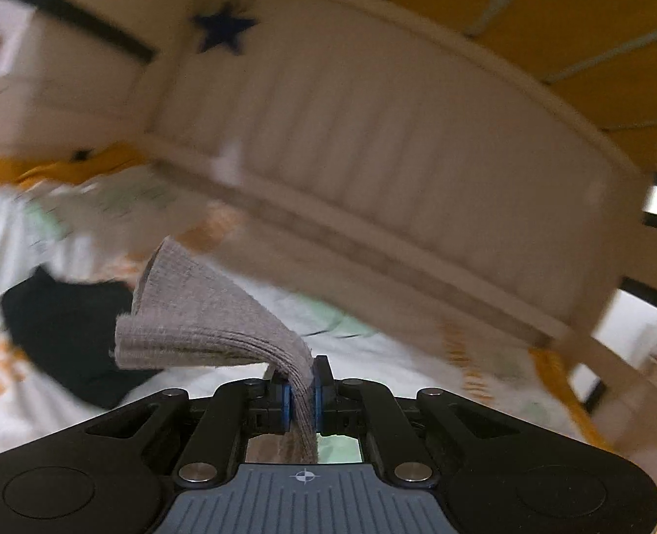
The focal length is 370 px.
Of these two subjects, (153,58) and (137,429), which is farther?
(153,58)

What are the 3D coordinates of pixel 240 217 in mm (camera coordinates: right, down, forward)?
(-294, -169, 1191)

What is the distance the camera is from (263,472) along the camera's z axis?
0.196 feet

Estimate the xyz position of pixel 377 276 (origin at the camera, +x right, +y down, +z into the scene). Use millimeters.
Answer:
(168, 31, 1251)

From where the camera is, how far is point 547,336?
4.198 ft

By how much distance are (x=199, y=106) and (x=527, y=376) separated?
149.7 cm

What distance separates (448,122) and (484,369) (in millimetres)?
837

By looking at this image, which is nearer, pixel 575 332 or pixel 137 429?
pixel 137 429

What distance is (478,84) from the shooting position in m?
1.126

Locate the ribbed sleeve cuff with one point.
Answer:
[196, 315]

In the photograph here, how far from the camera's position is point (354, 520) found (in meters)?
0.048

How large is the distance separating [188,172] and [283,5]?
71.6 centimetres

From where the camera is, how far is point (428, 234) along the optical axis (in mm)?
1258

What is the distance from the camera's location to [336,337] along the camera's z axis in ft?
2.725

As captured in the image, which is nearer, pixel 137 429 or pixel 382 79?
pixel 137 429

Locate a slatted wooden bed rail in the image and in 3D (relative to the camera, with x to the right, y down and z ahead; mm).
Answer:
[357,160], at (102, -366, 1215)

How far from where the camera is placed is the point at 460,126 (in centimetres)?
116.9

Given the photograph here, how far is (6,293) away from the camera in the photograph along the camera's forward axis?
1.203 feet

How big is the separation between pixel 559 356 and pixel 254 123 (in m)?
1.486
